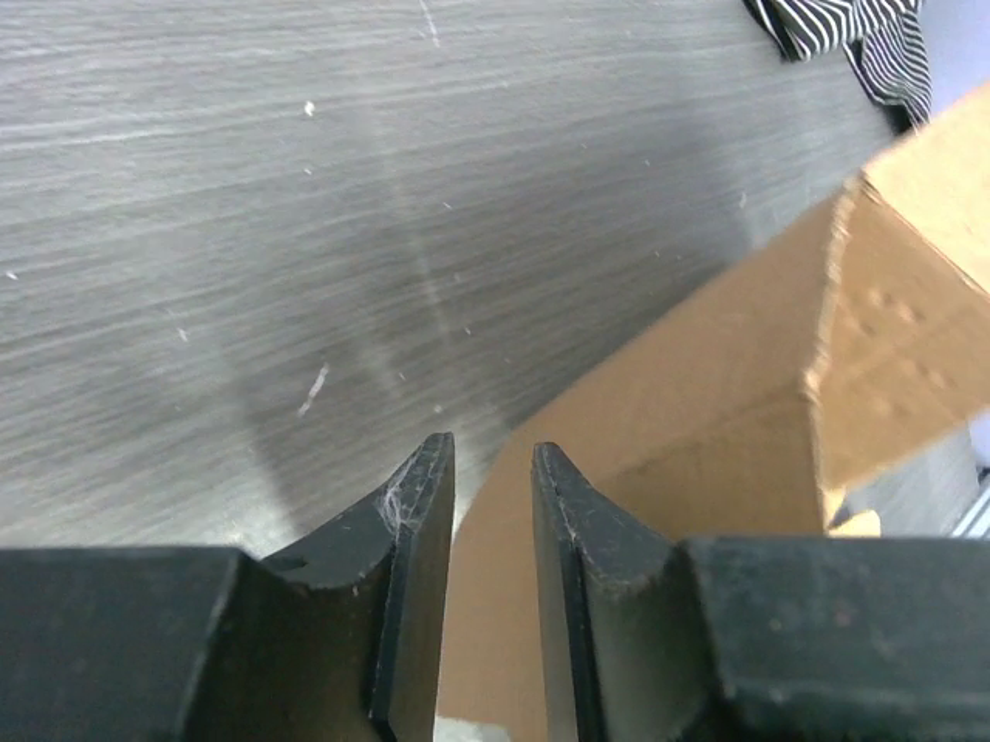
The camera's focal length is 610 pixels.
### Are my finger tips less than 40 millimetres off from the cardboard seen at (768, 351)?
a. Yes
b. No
b.

